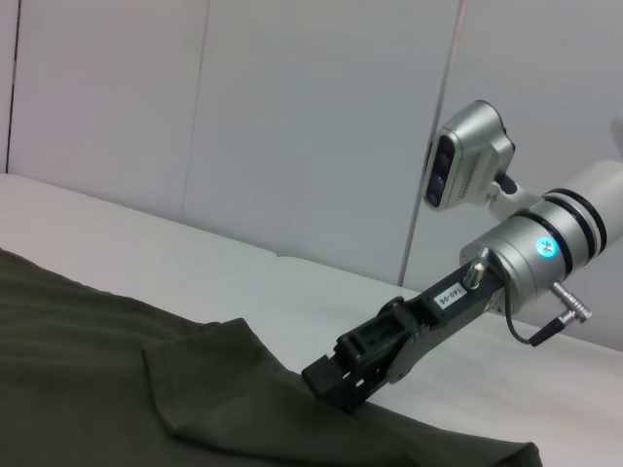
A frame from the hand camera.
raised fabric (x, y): x=98, y=370
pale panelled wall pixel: x=293, y=117
